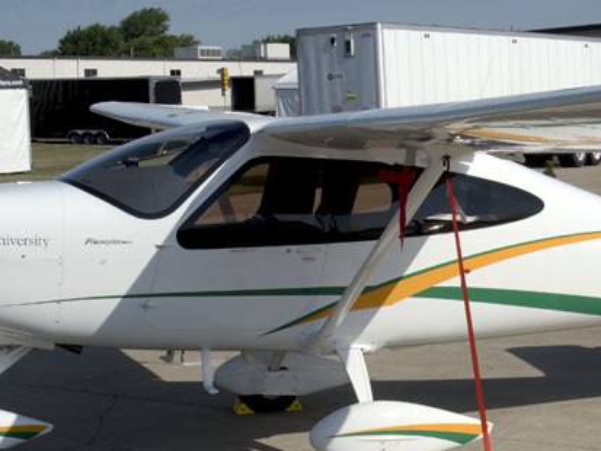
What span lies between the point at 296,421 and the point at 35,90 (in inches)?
2008

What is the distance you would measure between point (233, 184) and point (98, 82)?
48.7 meters

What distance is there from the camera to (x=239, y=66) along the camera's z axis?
7601cm

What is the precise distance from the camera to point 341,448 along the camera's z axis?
662 cm

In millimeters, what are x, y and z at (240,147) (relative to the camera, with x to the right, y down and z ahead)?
(-347, -460, 7230)

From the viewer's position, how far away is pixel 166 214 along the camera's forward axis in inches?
282

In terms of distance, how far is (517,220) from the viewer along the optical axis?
25.1ft

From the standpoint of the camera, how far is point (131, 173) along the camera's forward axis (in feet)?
24.1

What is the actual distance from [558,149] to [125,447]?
3400 millimetres

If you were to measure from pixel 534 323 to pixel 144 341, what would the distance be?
252 centimetres

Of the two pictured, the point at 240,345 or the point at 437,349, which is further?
the point at 437,349

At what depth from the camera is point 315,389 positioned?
8.00 meters

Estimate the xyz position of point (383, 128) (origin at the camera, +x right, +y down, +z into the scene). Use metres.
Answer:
(0.44, -0.51, 6.38)

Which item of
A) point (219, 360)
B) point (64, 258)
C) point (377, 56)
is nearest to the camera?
point (64, 258)

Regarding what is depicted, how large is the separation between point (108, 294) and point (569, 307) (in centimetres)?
296

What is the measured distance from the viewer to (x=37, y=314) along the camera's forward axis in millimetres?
7087

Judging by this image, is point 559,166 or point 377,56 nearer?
point 377,56

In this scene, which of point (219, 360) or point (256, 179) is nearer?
point (256, 179)

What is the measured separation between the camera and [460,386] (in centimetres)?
929

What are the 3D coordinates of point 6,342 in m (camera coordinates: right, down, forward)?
(-1.75, 0.71, 7.42)

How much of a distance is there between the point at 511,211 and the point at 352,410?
180cm

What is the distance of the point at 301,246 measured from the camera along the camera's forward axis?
7312mm

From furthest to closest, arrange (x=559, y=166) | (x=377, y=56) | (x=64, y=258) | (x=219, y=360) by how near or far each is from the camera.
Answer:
(x=559, y=166), (x=377, y=56), (x=219, y=360), (x=64, y=258)
